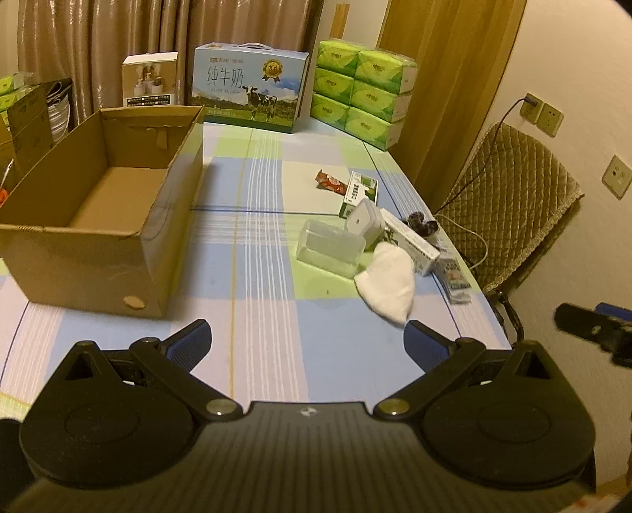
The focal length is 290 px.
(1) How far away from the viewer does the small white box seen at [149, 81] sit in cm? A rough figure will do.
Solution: 53 centimeters
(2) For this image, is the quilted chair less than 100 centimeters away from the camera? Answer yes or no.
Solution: Yes
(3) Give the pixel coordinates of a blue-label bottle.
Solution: This image doesn't seem to have a blue-label bottle in it.
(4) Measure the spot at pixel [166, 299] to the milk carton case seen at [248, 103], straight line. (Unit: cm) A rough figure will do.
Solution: 54 centimeters
